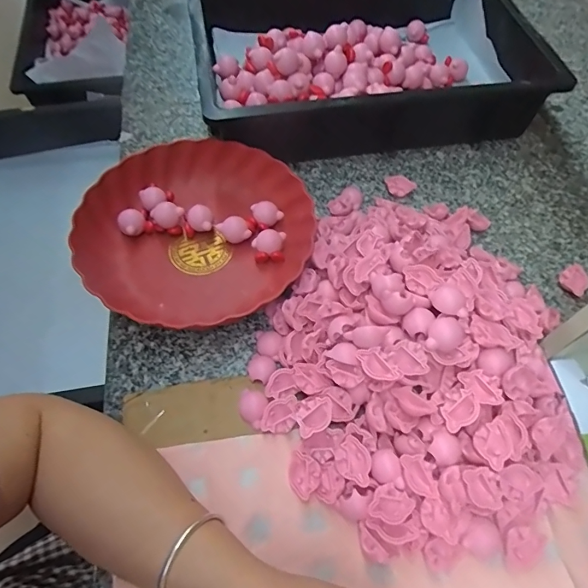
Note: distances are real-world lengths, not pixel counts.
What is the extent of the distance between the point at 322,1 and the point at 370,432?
62.9cm

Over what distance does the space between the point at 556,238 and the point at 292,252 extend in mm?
314

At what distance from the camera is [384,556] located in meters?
0.321

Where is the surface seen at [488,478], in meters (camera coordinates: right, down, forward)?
(0.150, 0.143, 0.334)

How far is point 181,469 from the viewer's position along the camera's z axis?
359mm

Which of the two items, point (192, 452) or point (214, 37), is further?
point (214, 37)

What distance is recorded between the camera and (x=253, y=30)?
0.651 m

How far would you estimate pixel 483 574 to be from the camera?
1.080 feet

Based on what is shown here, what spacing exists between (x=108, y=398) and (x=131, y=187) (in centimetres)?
22.9

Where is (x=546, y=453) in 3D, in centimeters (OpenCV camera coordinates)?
(20.5, 13.0, 35.2)

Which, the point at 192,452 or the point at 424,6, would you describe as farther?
the point at 424,6

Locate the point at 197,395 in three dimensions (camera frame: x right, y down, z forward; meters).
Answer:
(-0.088, 0.093, 0.396)

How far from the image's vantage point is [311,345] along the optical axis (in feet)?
1.281

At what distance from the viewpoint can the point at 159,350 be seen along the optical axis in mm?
421

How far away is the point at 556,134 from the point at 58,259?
879 millimetres

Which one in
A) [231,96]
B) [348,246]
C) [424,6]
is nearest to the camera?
[348,246]

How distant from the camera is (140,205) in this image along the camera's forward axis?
48.4 centimetres

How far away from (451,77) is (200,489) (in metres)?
0.618

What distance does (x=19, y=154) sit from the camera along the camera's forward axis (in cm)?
81.9

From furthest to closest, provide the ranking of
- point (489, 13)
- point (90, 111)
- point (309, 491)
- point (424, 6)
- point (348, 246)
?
point (90, 111) > point (424, 6) > point (489, 13) > point (348, 246) > point (309, 491)

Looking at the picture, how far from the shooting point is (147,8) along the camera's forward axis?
2.322 feet

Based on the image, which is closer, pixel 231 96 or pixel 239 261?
pixel 239 261

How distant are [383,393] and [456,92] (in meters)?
0.371
